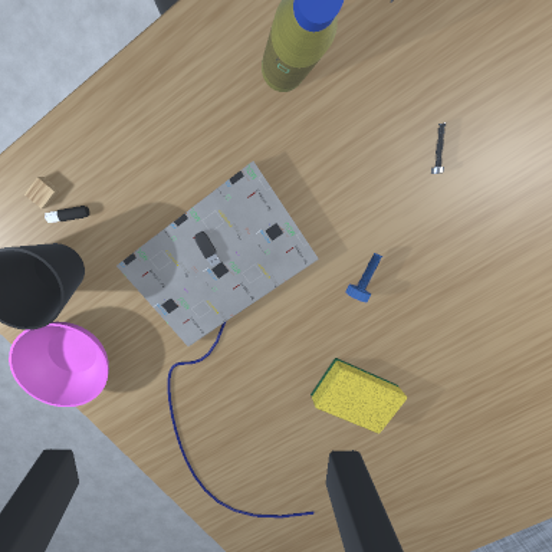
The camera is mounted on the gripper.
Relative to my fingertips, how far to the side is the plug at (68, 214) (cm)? left: 18.3 centimetres
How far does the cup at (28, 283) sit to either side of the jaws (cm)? left: 23.9 centimetres
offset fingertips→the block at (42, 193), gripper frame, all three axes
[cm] left: 20.8 centimetres; up: 6.1 centimetres; forward: 29.4 centimetres
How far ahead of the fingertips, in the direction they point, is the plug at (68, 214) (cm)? 29.5 centimetres
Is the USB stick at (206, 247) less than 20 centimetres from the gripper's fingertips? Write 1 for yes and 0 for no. 0
